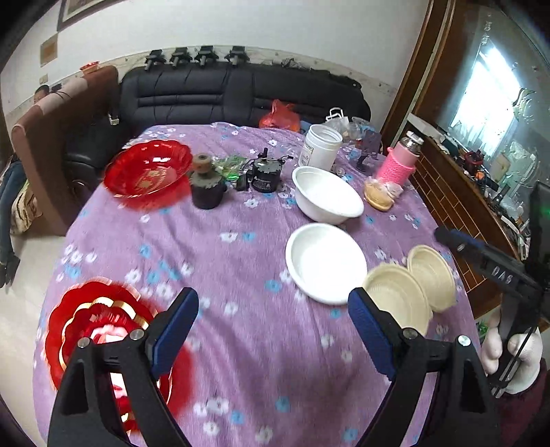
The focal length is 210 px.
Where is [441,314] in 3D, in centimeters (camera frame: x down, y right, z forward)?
(17.5, 35.5, 31.7)

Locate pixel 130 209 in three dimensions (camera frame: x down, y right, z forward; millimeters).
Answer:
(-42, -272, 334)

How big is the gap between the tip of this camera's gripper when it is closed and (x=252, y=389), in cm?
17.9

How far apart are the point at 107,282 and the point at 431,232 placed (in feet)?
2.242

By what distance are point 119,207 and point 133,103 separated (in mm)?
1265

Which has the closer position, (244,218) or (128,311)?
(128,311)

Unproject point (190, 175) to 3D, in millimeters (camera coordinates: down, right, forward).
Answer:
(-100, -148, 346)

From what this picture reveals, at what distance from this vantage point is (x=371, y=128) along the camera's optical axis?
1066mm

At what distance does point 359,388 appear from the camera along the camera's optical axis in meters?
0.223

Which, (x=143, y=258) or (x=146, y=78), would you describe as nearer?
(x=143, y=258)

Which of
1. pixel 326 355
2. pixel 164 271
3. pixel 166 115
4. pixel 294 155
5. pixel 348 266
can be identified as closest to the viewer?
pixel 326 355

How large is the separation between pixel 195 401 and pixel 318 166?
50.8cm

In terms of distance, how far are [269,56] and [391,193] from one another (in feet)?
4.530

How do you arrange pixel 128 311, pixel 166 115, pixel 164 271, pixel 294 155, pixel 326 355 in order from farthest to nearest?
1. pixel 166 115
2. pixel 294 155
3. pixel 164 271
4. pixel 326 355
5. pixel 128 311

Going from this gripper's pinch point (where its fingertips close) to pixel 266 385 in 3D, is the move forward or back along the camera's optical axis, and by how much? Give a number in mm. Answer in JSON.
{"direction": "forward", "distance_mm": 83}

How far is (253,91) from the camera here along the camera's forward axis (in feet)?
3.744

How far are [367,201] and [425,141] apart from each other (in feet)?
3.215

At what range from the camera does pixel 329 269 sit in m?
0.340

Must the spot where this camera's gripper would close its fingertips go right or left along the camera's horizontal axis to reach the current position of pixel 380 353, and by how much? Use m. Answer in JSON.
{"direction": "right", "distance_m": 0.044}

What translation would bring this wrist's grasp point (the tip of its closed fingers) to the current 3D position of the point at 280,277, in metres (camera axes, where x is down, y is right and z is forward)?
(0.036, 0.011, 0.187)

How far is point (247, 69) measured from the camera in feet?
3.550

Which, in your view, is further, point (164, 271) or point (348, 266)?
point (348, 266)

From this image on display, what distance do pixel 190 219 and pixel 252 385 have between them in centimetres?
28.2

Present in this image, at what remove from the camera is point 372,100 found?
141.8 centimetres

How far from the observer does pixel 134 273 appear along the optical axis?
268 mm

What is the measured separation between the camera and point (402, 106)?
1199mm

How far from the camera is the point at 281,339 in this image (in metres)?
0.259
